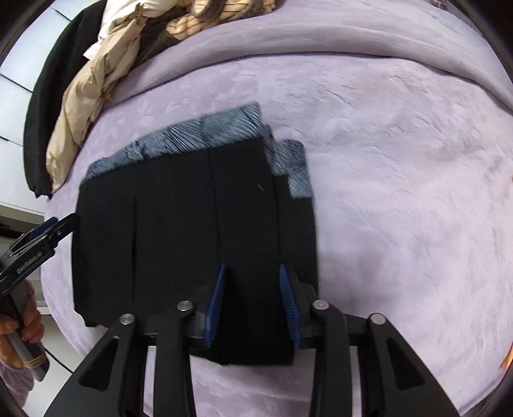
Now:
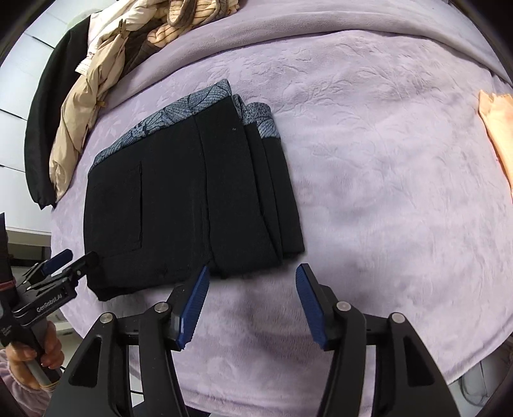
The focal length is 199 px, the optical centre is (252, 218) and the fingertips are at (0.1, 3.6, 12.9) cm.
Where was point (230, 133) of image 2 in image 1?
[254, 188]
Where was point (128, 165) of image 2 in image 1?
[122, 193]
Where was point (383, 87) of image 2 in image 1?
[435, 142]
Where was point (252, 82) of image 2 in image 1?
[286, 107]
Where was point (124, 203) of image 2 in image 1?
[114, 241]
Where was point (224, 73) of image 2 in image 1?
[251, 87]
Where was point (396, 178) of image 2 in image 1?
[428, 261]
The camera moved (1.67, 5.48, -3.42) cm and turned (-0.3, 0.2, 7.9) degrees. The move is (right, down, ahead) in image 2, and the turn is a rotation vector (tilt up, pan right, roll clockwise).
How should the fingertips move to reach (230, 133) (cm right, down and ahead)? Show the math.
In image 1: (254, 188)
Lens distortion: too large to triangulate
Depth ≈ 16.6 cm
Right of the camera ≈ -2.0 cm
Down from the camera ≈ -7.6 cm
Offset = (right, down, depth) − fingertips = (-2.0, -7.6, 16.6) − (0.1, 3.6, 12.9) = (-2.1, -11.2, 3.7) cm
Between the fingers? no
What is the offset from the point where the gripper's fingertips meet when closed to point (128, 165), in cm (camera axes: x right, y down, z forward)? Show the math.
In image 1: (122, 193)
Lens distortion: too large to triangulate
Depth ≈ 19.4 cm
Right of the camera ≈ -14.6 cm
Down from the camera ≈ -6.2 cm
Offset = (right, down, depth) − fingertips = (-14.6, -6.2, 19.4) − (0.1, 3.6, 12.9) = (-14.7, -9.8, 6.5) cm
Between the fingers? no
